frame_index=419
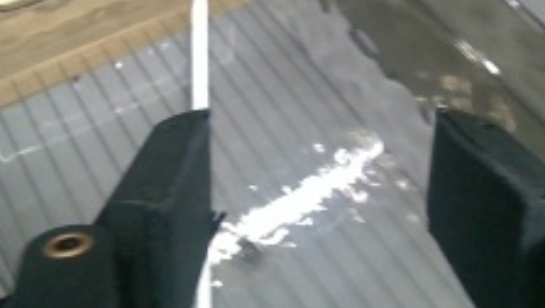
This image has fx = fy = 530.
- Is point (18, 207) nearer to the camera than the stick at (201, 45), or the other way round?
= point (18, 207)
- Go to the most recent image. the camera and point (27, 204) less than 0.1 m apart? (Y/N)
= N
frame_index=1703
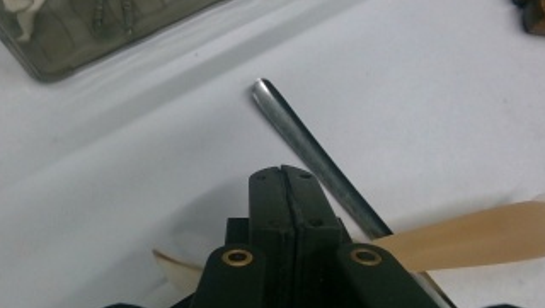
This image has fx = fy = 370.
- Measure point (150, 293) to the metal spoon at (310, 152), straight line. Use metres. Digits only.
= 0.075
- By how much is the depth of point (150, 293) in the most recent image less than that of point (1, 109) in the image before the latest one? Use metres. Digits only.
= 0.105
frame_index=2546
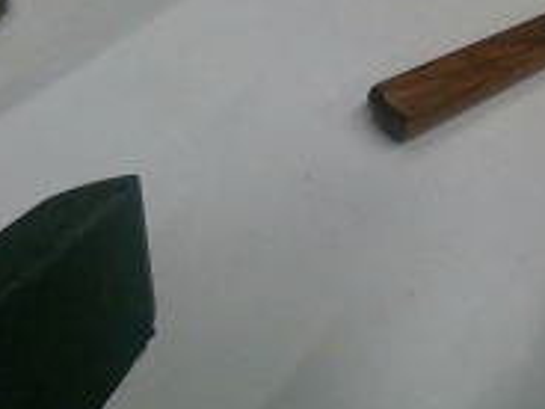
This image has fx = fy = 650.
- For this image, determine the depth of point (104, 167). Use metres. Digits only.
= 0.167
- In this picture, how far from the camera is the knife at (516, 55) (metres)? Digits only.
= 0.179
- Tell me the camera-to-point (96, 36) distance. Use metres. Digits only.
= 0.196
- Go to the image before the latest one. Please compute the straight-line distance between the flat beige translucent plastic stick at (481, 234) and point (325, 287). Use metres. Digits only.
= 0.059
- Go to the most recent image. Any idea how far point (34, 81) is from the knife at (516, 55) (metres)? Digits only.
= 0.135
